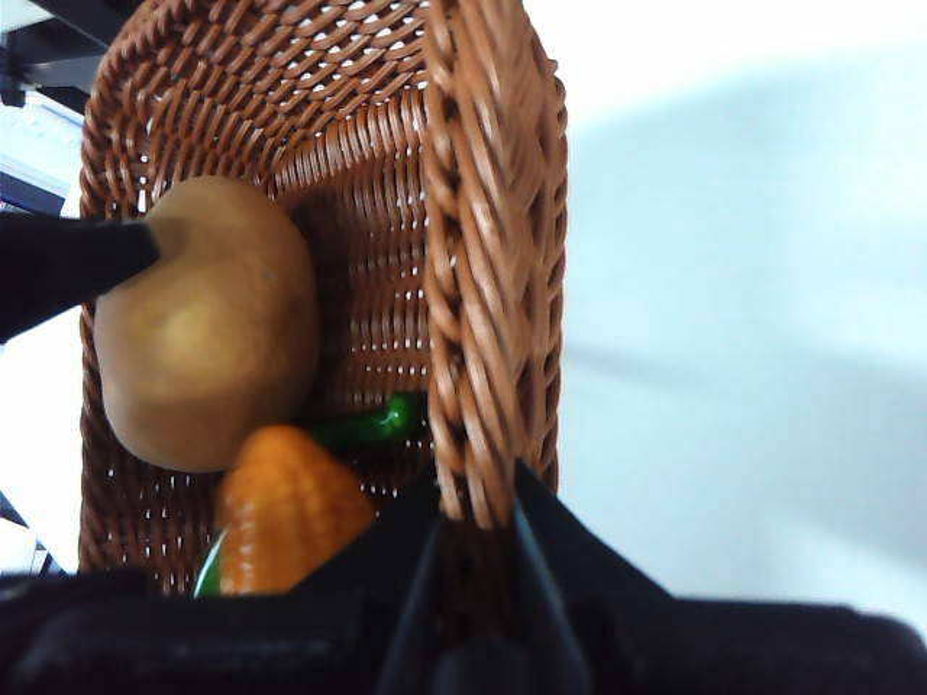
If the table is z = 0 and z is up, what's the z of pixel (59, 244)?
Measured up from the table, pixel (59, 244) is at 216 millimeters.
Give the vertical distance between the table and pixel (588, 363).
Measured up from the table, pixel (588, 363) is at 0 millimeters.
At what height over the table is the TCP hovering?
To bring its tips level with the table, the hand must descend 176 millimeters.
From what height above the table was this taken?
The lens's height over the table is 279 millimeters.
